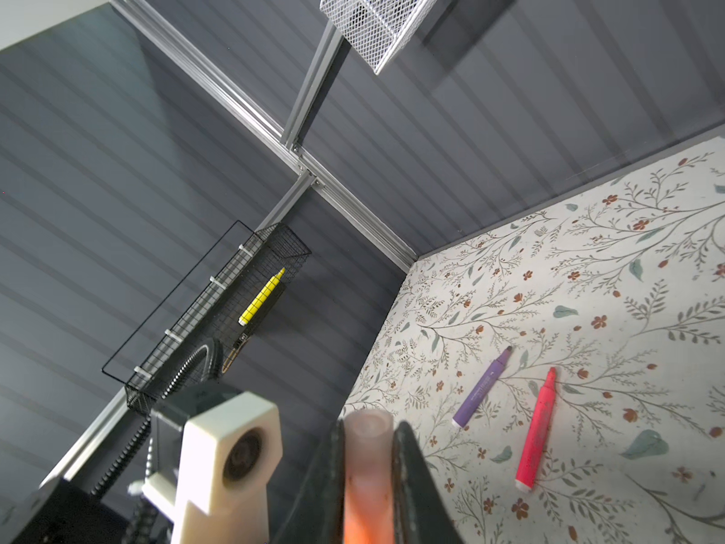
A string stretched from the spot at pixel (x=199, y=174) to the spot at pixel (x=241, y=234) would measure 15.8 cm.
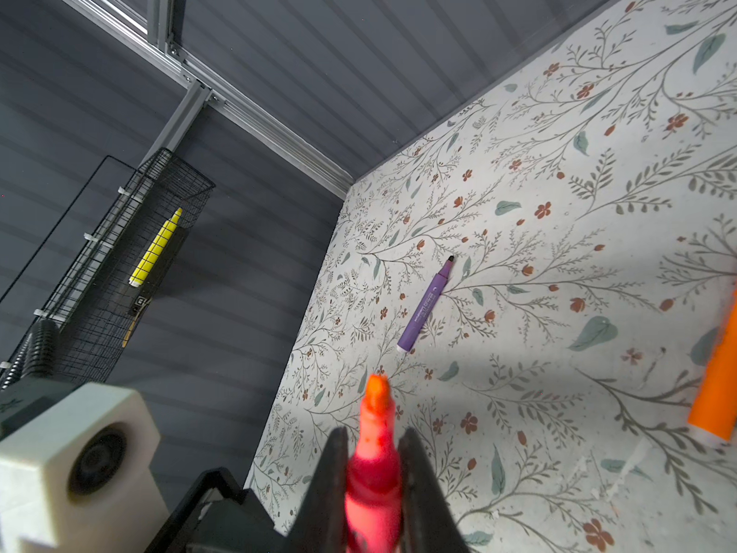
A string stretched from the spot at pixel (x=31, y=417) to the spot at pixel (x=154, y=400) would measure 57.1 cm.
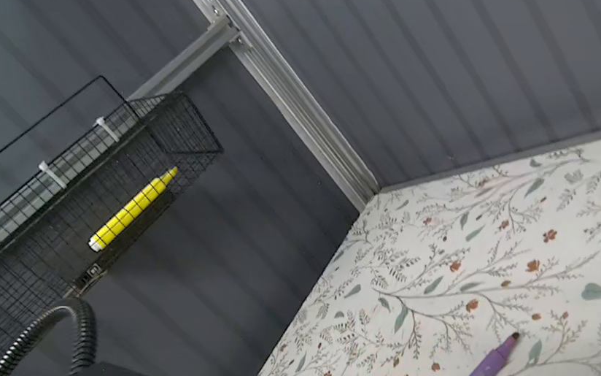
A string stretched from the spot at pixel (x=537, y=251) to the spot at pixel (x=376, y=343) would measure 21.1 cm.
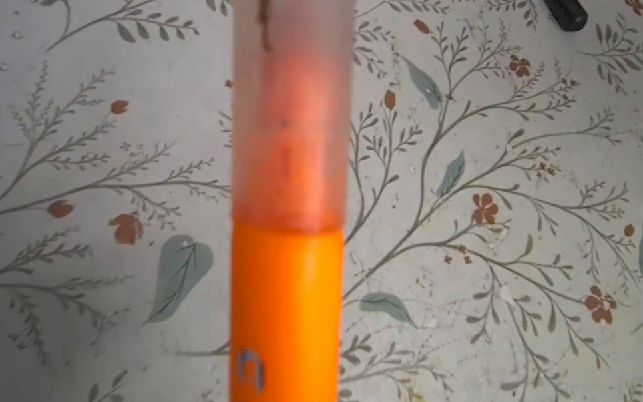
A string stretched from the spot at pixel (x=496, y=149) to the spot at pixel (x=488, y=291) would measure 7.0 cm.
